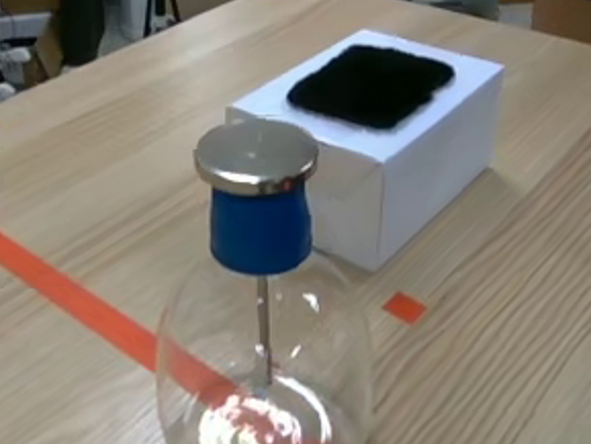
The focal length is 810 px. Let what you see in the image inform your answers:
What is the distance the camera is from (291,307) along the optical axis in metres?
0.321

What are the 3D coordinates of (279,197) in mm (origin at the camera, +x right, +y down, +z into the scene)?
(-6, -9, 297)

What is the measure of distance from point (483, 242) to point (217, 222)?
25.9 centimetres

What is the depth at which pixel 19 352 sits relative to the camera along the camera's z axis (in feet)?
1.402

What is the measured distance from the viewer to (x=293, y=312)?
321 mm

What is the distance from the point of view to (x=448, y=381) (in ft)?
1.397

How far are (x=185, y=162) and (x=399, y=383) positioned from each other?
246 millimetres

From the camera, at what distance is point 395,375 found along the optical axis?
42.8cm

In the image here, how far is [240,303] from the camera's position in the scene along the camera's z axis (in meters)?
0.319

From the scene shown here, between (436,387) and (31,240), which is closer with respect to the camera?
(436,387)

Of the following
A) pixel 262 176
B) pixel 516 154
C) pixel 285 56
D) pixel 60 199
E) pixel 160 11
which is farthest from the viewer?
pixel 160 11

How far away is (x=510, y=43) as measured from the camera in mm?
778

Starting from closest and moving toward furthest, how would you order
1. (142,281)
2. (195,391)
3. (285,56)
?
(195,391) → (142,281) → (285,56)

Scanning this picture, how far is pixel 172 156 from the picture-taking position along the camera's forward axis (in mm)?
597

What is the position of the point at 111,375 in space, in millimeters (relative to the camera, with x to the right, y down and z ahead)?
(-95, 79, 418)

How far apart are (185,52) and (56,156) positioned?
20.8cm

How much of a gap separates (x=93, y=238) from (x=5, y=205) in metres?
0.076

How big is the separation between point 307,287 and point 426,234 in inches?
8.39

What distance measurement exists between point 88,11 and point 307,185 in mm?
2192

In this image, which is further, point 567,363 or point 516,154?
point 516,154

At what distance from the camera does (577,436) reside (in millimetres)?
401

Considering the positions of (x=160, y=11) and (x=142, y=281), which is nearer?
(x=142, y=281)

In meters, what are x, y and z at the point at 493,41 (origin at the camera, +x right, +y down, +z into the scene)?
(0.189, -0.174, 0.783)
